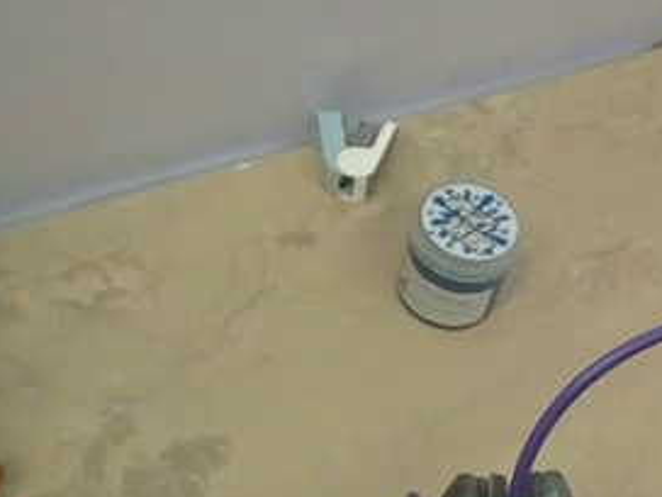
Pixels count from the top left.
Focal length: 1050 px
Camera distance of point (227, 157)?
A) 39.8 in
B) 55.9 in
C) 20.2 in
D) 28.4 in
D
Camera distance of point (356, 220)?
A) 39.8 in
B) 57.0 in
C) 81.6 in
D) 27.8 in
D
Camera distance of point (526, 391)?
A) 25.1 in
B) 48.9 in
A
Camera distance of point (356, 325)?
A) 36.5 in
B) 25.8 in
B
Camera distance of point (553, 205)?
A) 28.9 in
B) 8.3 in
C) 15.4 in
A
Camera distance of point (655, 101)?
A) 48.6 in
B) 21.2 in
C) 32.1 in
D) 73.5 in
C
